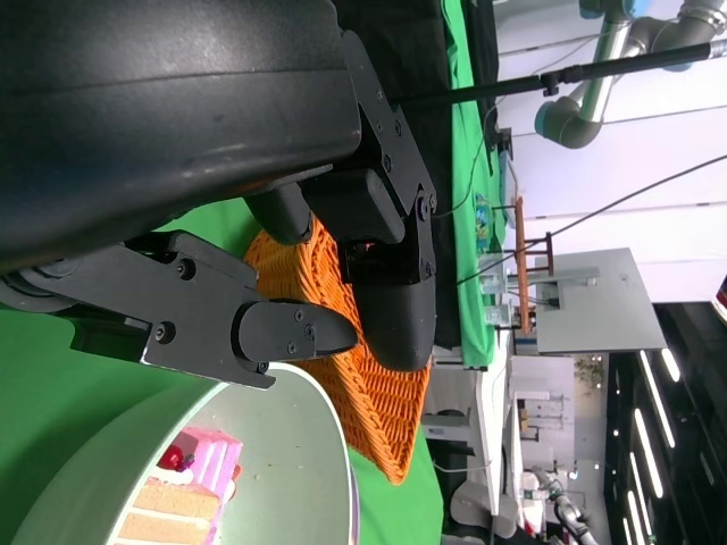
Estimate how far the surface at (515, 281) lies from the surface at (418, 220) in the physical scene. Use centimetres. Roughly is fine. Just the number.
113
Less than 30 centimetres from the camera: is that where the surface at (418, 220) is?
Yes
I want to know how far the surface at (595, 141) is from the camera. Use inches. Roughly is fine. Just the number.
79
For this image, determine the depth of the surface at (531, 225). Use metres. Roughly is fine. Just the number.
2.28
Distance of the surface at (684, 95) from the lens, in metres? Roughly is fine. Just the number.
1.81
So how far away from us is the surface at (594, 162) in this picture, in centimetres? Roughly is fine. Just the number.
205
